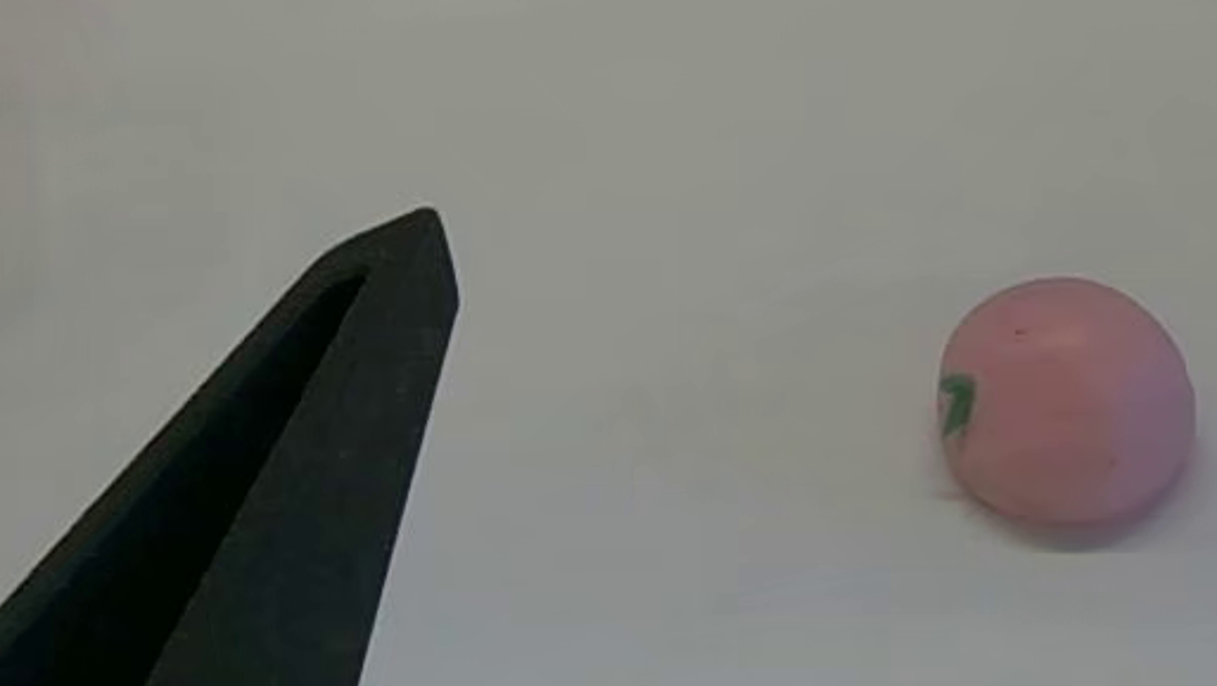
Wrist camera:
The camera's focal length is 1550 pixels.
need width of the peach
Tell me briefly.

Roughly 6.8 cm.

